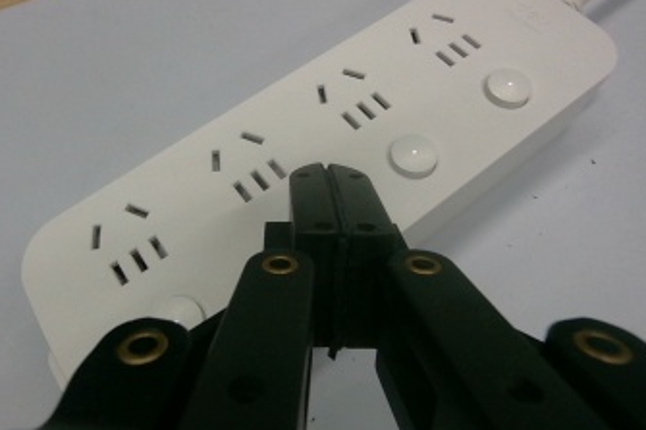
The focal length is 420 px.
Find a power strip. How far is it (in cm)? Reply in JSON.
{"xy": [444, 93], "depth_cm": 13.6}
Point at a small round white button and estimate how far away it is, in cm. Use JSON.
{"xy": [510, 89], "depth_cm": 13.3}
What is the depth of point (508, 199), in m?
0.16
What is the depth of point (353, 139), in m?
0.13
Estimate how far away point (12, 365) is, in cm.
13.8
